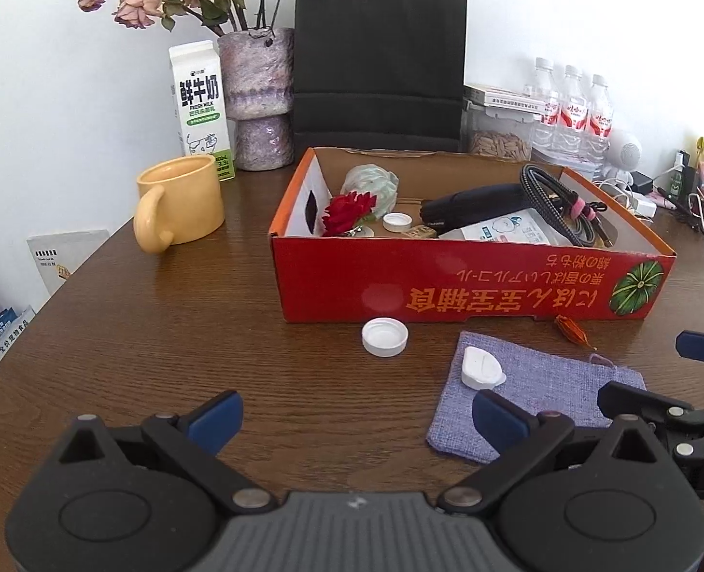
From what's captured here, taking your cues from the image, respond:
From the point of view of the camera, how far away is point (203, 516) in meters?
0.049

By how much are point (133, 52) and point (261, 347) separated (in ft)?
2.362

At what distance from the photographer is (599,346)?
8.97 inches

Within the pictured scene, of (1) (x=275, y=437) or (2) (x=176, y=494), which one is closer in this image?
(2) (x=176, y=494)

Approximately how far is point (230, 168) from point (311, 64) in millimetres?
206

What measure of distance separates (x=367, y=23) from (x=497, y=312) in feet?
1.468

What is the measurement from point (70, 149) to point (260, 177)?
1.964 ft

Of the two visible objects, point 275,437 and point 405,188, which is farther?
point 405,188

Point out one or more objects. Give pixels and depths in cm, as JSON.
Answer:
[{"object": "red flower", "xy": [348, 208], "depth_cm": 31.9}, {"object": "red cardboard box", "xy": [457, 290], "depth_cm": 23.4}, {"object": "purple cloth pouch", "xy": [554, 397], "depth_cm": 19.2}, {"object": "yellow mug", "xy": [182, 206], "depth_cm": 34.1}, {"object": "white cap", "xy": [385, 336], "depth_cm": 23.2}]

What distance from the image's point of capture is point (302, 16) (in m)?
0.422

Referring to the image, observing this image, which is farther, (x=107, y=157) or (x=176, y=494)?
(x=107, y=157)

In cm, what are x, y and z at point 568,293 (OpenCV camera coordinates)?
(16.1, 0.4, 23.5)

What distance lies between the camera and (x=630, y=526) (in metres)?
0.037

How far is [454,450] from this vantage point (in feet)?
0.549

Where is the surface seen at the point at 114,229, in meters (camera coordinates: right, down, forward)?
(-0.610, -0.154, 0.777)

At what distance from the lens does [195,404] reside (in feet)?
0.643

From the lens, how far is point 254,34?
424 millimetres

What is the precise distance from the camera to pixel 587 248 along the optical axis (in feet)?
0.687
